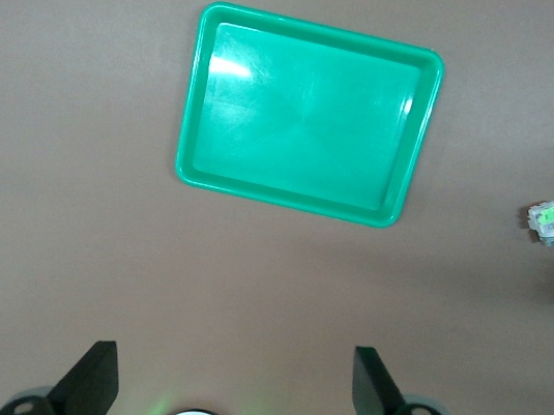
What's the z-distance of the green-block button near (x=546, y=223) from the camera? Depth: 594 millimeters.
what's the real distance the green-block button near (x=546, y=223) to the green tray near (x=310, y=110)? Around 380 millimeters.
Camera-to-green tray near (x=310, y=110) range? Close to 585 millimeters.
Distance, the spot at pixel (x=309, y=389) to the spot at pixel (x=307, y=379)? ~21 millimeters
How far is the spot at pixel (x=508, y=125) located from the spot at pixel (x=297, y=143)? Around 305 millimeters, point to point.
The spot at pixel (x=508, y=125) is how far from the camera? Around 591 millimeters.
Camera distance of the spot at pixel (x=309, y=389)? Roughly 691 millimeters.
